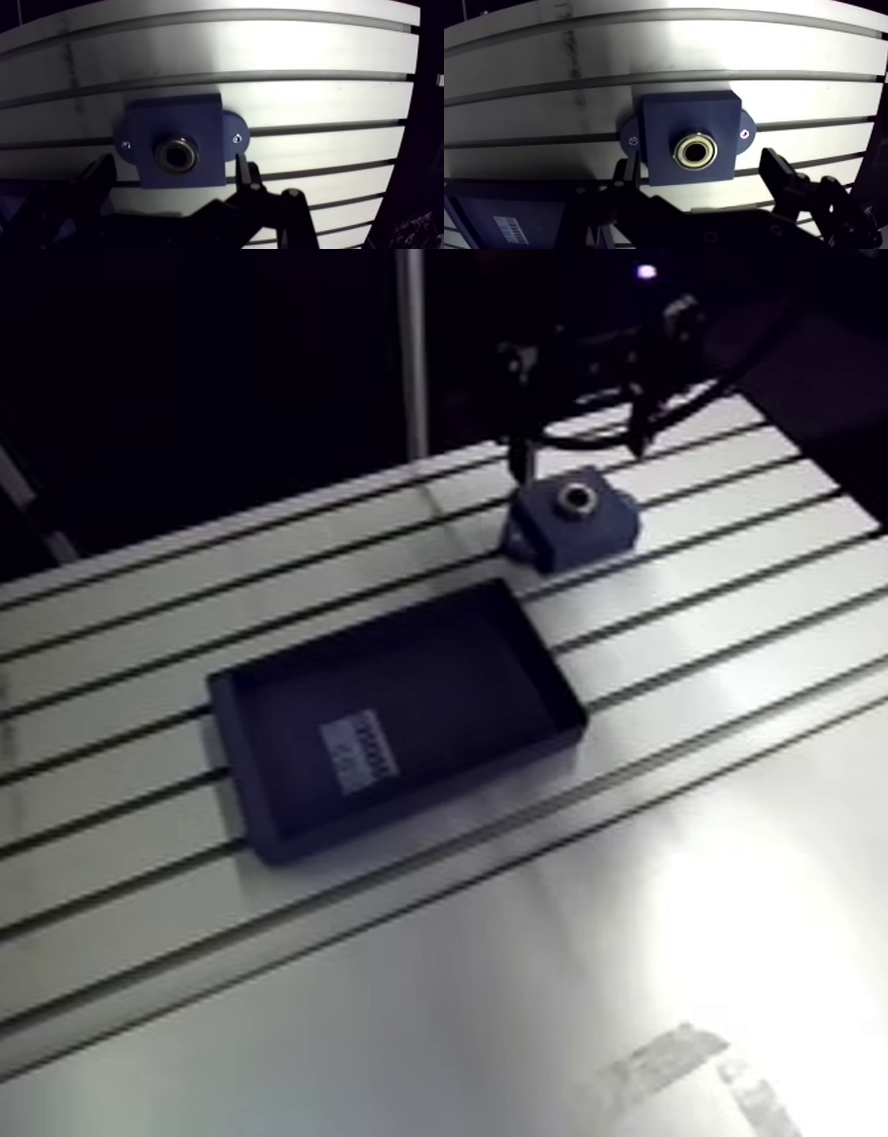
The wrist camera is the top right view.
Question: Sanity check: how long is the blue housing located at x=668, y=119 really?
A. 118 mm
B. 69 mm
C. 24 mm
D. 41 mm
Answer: A.

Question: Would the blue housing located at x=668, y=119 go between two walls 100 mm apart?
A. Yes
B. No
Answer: A.

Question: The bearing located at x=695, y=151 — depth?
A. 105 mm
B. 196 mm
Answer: B.

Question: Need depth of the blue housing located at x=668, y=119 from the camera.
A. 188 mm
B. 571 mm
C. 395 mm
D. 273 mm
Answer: A.

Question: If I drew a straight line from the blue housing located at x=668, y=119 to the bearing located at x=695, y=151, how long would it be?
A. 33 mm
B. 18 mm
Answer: A.

